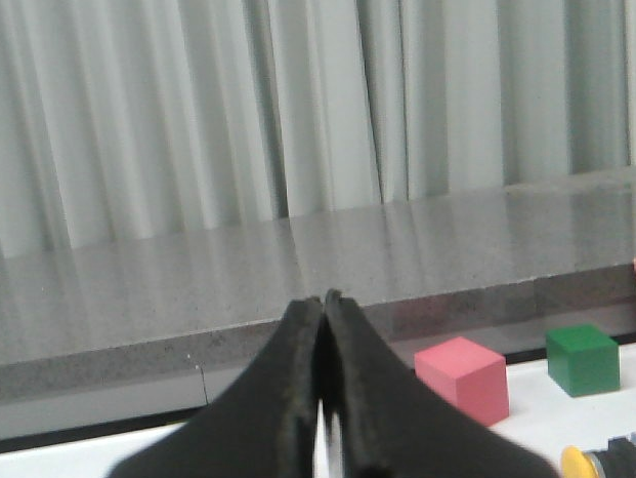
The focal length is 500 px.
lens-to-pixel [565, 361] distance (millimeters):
500
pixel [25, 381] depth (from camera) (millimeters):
546
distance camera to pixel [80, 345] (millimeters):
563
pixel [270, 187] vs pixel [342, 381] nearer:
pixel [342, 381]
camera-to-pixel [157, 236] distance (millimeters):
1155
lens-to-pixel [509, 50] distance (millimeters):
1121
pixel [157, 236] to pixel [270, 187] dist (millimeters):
286
